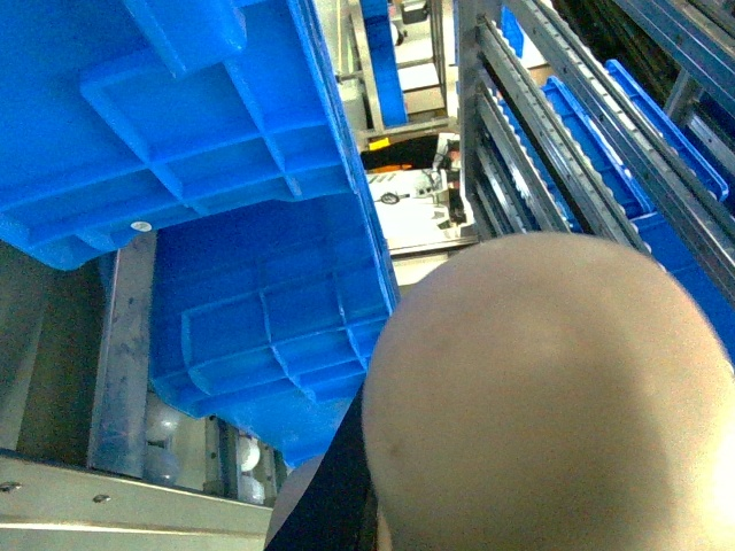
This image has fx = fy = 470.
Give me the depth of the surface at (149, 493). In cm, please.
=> I'd estimate 27.1 centimetres.
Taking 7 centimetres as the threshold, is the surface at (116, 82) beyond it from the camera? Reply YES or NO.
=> YES.
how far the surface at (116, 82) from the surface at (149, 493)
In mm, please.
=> approx 231 millimetres
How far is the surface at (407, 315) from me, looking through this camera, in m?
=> Roughly 0.075 metres from the viewpoint.
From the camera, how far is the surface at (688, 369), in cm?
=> It's 5.9 centimetres away.
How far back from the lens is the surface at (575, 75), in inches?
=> I'd estimate 28.0 inches.
